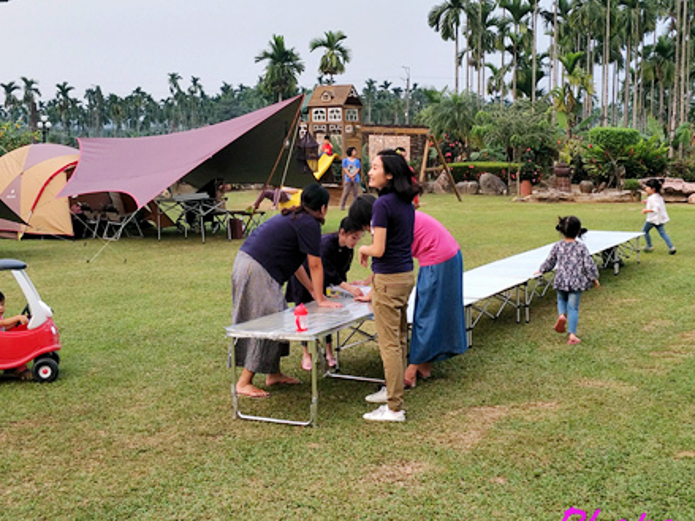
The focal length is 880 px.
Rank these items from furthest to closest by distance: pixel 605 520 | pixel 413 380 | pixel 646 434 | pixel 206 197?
pixel 206 197, pixel 413 380, pixel 646 434, pixel 605 520

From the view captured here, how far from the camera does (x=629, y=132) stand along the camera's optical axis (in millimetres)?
26622

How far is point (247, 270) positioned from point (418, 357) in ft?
4.19

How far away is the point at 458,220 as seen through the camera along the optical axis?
18.1m

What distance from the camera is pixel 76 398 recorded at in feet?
19.2

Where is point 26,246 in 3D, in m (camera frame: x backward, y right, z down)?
(-14.76, -5.36, -0.25)

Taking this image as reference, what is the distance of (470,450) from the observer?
473 centimetres

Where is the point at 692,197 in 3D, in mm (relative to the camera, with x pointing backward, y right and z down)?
(-22276, 8866, -1630)

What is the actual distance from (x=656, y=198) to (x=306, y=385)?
757 centimetres

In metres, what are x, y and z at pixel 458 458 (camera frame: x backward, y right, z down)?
(-4.62, 0.58, 1.02)

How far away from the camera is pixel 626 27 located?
173 feet

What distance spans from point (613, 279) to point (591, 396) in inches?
191

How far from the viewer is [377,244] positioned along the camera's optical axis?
5179 millimetres

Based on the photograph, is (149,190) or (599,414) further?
(149,190)

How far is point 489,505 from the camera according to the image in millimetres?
4016

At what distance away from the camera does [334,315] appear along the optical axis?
5.51 meters

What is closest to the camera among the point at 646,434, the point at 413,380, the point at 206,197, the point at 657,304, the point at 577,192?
the point at 646,434

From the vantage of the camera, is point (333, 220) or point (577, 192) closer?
point (333, 220)

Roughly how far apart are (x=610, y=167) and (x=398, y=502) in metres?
24.0

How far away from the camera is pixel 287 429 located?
5130mm

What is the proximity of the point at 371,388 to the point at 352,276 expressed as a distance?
4.92 m

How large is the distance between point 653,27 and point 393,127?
106 feet

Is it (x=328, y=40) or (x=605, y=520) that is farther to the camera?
(x=328, y=40)
